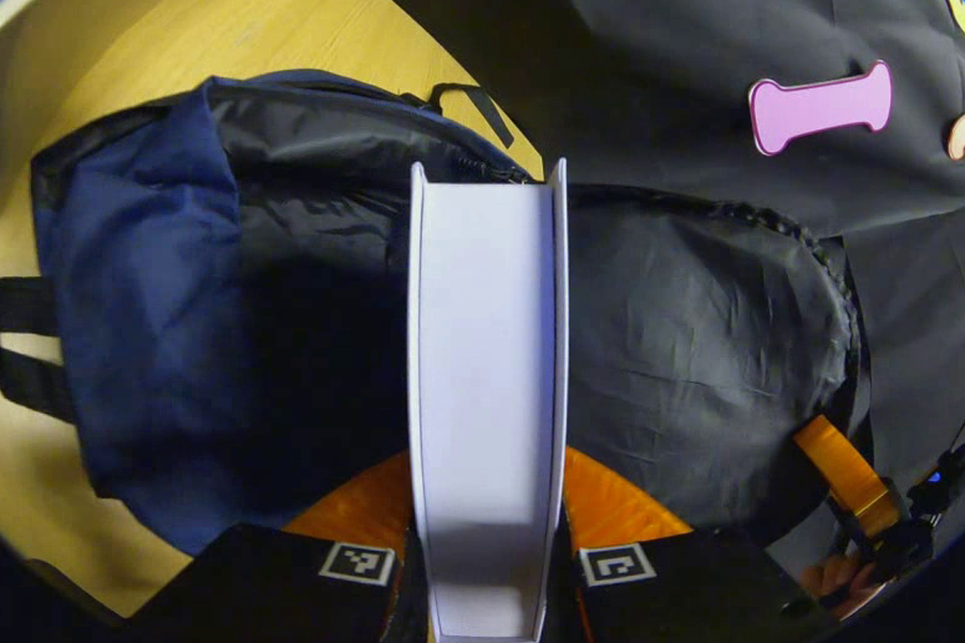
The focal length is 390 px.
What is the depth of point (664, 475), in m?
0.17
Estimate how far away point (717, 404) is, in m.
0.17
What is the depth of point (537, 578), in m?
0.09
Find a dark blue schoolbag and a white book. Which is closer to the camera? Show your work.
Dark blue schoolbag: pixel (153, 290), depth ≈ 12.5 cm
White book: pixel (488, 328), depth ≈ 10.0 cm
Comparison: 10.0 < 12.5
Answer: white book
